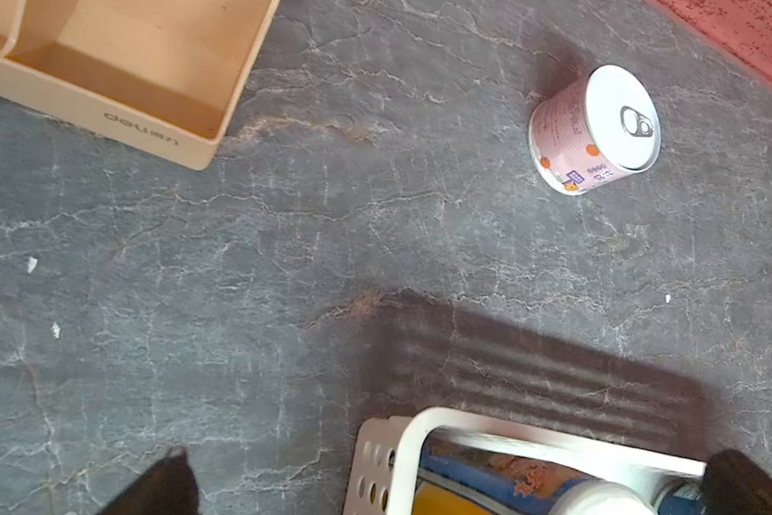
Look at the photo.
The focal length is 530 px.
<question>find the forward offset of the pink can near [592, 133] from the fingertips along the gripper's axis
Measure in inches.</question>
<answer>About 10.6 inches, forward only.</answer>
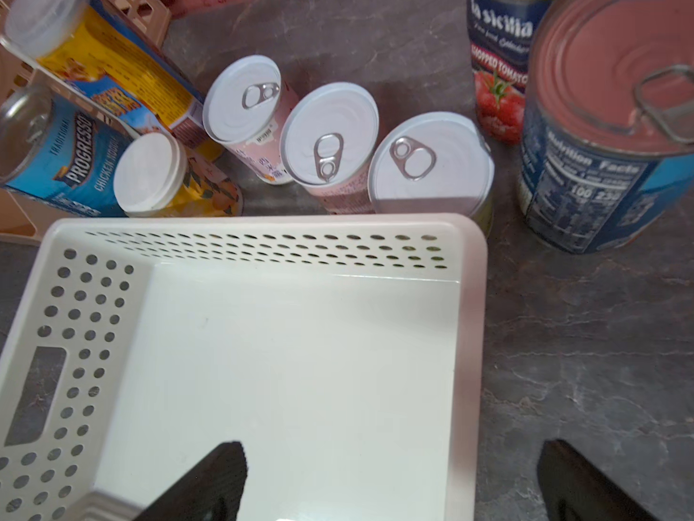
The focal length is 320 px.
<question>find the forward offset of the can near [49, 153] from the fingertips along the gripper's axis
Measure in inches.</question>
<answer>About 7.6 inches, forward only.</answer>
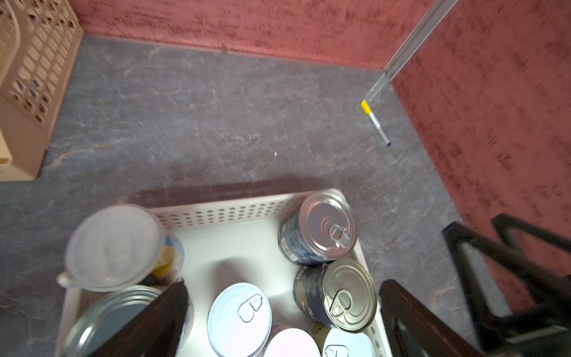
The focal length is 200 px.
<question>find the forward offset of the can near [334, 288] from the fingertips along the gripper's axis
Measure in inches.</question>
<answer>About 3.8 inches, forward only.</answer>
